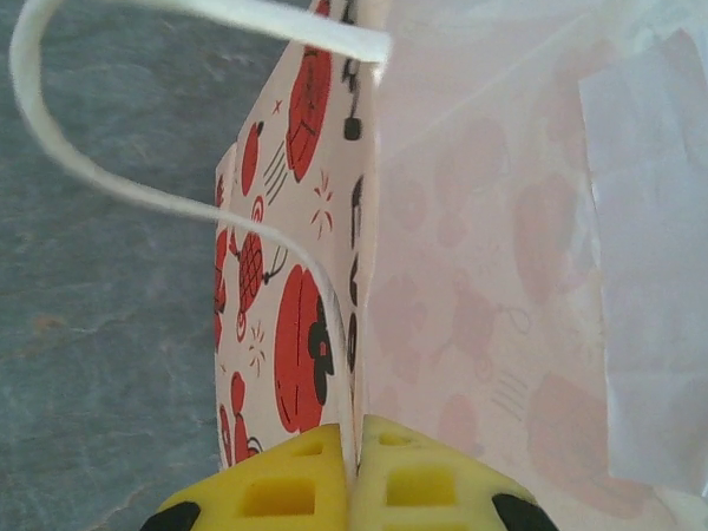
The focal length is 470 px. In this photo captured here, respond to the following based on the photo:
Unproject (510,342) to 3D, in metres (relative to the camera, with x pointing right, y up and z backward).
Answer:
(0.074, -0.037, -0.220)

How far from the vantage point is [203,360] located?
33.4cm

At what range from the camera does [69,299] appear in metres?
0.32

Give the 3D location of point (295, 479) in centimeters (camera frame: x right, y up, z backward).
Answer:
(-0.9, -3.3, -7.1)

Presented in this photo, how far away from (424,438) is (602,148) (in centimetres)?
18.7

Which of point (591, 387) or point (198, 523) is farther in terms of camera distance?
point (591, 387)

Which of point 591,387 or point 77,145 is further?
point 77,145

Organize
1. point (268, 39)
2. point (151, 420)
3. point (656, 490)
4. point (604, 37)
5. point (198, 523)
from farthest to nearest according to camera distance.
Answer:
point (268, 39)
point (151, 420)
point (604, 37)
point (656, 490)
point (198, 523)

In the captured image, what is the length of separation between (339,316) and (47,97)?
376mm

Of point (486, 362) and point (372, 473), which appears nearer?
point (372, 473)

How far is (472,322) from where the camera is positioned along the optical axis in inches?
8.88

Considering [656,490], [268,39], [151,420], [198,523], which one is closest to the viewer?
[198,523]

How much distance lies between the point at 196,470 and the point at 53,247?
0.19 m

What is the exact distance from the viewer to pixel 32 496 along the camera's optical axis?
29.9 centimetres

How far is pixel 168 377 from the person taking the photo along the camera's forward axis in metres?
0.33

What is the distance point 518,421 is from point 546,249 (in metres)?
0.08

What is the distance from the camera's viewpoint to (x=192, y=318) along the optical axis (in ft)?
1.10

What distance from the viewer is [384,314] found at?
0.751 ft

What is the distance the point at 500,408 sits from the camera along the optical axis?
0.22 metres

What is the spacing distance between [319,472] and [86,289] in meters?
0.32

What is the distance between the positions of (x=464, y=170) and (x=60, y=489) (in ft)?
1.07

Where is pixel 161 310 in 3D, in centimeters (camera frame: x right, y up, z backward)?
(-13.9, -3.3, -33.3)

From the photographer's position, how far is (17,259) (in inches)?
12.54
